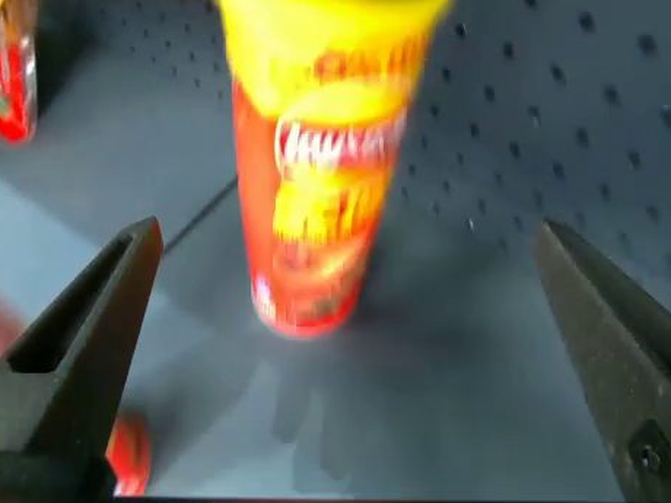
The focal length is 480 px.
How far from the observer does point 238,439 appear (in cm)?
25.3

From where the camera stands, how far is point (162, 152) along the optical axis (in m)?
0.37

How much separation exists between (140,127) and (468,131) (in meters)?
0.26

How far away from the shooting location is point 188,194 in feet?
1.14

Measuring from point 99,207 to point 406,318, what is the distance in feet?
0.74

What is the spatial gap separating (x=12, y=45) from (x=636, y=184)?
1.326 ft

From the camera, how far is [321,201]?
0.591ft

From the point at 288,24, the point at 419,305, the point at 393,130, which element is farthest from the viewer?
the point at 419,305

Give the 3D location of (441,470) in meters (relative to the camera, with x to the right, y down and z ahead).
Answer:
(0.055, 0.114, 0.253)

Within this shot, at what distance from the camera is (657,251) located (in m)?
0.27

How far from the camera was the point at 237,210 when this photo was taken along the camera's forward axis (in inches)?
13.47

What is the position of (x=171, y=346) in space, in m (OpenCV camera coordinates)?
(-0.097, 0.057, 0.279)

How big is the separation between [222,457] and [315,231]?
136 mm

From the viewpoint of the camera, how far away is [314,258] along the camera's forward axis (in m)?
0.21

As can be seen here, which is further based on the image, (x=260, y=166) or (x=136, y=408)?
(x=136, y=408)

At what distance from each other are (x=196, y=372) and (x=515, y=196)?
0.22m

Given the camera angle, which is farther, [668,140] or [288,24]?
[668,140]

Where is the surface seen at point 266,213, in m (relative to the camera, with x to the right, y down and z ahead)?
(-0.028, -0.015, 0.194)

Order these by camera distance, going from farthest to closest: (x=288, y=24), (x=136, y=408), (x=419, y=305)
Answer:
1. (x=419, y=305)
2. (x=136, y=408)
3. (x=288, y=24)

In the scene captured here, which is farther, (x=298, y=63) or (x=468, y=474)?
(x=468, y=474)

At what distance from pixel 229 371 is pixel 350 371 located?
0.07 metres

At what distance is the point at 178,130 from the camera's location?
385 millimetres

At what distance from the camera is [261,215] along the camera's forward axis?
197mm
